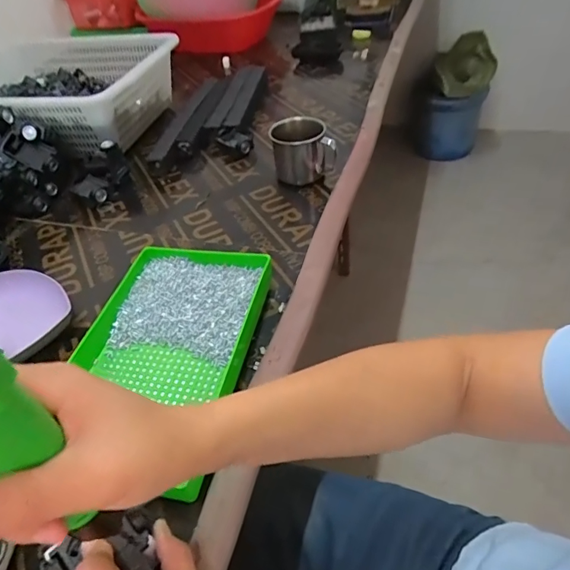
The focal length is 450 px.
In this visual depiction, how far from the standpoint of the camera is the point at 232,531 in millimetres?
310

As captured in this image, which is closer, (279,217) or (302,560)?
(302,560)

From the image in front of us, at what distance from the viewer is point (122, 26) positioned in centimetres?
126.3

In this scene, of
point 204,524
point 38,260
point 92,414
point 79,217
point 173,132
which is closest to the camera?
point 92,414

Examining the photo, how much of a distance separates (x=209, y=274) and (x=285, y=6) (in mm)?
1149

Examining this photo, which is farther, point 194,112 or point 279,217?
point 194,112

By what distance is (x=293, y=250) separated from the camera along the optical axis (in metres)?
0.529

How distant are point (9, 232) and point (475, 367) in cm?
63.1

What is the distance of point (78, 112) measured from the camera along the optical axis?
0.664 metres

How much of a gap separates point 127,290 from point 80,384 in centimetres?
27.7

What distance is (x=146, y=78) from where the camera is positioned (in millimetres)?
809

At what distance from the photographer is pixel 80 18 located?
1.292 metres

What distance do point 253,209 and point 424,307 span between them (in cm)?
115.8

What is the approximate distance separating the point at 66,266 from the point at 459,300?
135.4 cm

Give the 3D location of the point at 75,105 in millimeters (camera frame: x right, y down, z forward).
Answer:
(-304, -261, 652)

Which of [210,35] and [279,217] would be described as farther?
[210,35]

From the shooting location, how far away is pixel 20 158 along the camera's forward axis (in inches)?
26.18

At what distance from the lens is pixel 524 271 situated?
149.9 cm

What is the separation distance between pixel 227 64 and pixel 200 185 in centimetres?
52.2

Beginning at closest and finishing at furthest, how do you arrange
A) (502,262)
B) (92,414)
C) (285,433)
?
1. (92,414)
2. (285,433)
3. (502,262)

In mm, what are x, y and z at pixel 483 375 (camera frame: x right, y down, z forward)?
(141, 64, 317)

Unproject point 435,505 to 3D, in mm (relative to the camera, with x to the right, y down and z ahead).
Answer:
(173, 253, 514)

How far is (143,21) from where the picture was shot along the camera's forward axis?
119.2 centimetres
